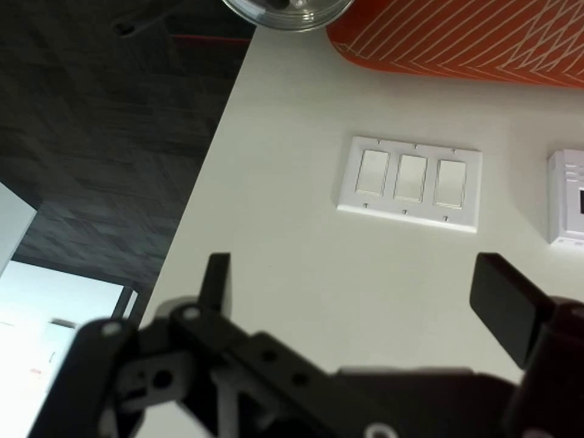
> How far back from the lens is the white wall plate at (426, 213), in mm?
Looks like 537 mm.
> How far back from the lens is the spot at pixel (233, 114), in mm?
Looks like 631 mm.
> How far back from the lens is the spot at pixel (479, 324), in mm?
Looks like 482 mm.
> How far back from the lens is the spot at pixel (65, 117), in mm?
Looks like 2628 mm.
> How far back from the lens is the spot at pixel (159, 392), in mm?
Looks like 112 mm.
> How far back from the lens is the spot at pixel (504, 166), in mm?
Looks like 563 mm.
